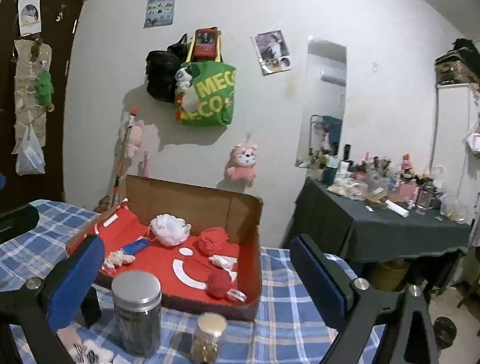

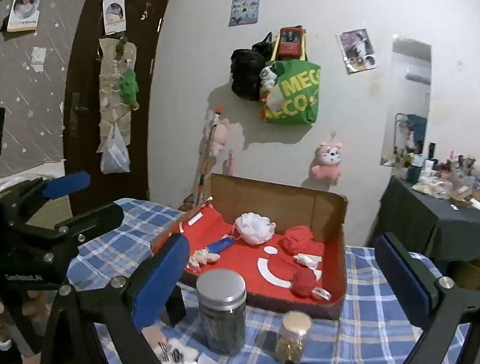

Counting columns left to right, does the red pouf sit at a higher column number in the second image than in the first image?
yes
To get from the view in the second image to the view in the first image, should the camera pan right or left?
right
